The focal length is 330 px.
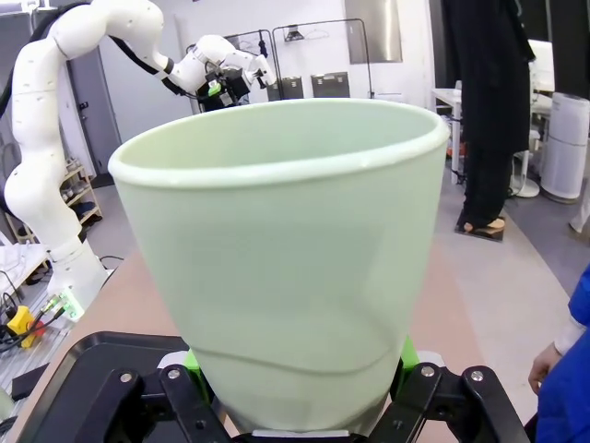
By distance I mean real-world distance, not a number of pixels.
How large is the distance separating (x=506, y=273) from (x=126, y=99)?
4.250 m

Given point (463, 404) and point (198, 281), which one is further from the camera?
point (463, 404)

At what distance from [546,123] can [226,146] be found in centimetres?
317.0

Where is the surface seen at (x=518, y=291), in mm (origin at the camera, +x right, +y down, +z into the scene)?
(1155, 321, 1485)

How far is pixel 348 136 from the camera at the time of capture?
111 millimetres

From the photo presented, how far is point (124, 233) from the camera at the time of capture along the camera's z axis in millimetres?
2788

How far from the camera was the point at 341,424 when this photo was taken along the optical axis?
3.47 inches

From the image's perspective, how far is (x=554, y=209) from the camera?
6.744 feet

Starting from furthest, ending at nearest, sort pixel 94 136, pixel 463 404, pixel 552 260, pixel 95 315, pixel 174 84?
1. pixel 94 136
2. pixel 552 260
3. pixel 174 84
4. pixel 95 315
5. pixel 463 404

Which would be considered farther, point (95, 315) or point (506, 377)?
point (506, 377)

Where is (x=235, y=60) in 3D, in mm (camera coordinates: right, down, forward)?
(-160, -424, 752)

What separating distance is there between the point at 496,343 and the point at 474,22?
1591 mm

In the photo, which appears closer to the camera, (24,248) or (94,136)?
(24,248)

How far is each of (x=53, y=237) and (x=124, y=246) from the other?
221.9 cm

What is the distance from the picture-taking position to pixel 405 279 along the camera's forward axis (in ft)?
0.226

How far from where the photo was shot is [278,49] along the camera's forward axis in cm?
335.4

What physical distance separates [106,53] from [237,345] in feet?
14.776

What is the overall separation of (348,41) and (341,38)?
3.44 inches

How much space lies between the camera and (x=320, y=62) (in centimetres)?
342.2

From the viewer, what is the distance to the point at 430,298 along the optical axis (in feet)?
1.366

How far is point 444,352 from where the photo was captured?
1.116 feet

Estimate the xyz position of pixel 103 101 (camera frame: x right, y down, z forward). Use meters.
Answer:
(-2.699, -1.766, 3.824)

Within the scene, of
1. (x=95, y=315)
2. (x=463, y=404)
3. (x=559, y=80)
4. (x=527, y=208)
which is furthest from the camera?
(x=559, y=80)
